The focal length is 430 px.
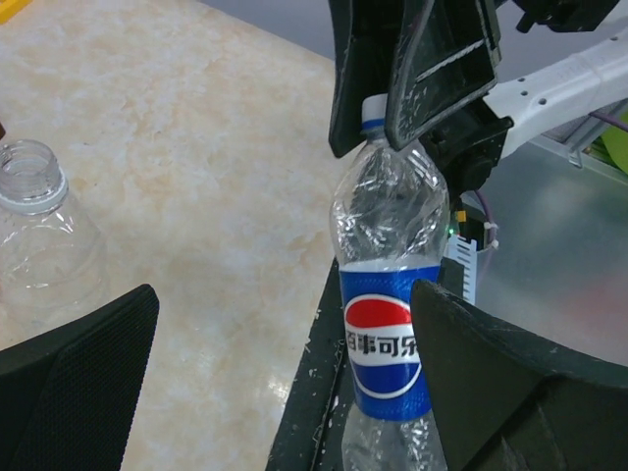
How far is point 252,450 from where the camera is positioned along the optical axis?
335 mm

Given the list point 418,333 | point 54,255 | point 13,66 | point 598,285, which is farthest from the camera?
point 598,285

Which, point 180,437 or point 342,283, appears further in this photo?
point 180,437

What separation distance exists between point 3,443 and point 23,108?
20.17 inches

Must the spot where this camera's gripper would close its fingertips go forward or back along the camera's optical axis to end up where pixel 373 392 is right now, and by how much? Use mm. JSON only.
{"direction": "forward", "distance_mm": 73}

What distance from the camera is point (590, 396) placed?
0.07m

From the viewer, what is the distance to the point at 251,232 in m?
0.46

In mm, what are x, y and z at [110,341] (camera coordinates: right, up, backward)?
(-51, -27, -103)

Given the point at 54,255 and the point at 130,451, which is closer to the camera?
the point at 54,255

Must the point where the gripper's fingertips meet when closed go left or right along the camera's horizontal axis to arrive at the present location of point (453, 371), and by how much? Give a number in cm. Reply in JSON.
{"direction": "right", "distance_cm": 4.7}

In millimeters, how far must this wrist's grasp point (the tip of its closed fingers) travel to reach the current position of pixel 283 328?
266

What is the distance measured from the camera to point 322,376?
392mm

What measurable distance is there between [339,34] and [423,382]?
19.7 centimetres

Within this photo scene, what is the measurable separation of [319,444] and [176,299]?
7.04 inches

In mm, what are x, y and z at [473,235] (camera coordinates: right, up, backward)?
(205, 1, -564)

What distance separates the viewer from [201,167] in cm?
48.6

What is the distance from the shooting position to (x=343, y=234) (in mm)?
229

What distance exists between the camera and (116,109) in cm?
49.7

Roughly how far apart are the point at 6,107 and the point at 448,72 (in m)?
0.47

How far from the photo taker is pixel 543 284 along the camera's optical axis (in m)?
0.55

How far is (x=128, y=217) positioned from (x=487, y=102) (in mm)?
387

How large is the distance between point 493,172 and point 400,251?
507 millimetres

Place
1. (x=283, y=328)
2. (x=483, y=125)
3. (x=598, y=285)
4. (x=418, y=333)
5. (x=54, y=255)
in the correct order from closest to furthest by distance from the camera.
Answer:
(x=418, y=333)
(x=54, y=255)
(x=283, y=328)
(x=483, y=125)
(x=598, y=285)

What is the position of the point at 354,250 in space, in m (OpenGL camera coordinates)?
(0.021, -0.008, -0.224)

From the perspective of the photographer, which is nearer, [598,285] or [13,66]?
[13,66]

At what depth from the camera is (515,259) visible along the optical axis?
56.1 centimetres

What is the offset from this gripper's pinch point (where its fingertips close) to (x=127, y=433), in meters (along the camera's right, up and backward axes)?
(-0.042, -0.036, 0.034)
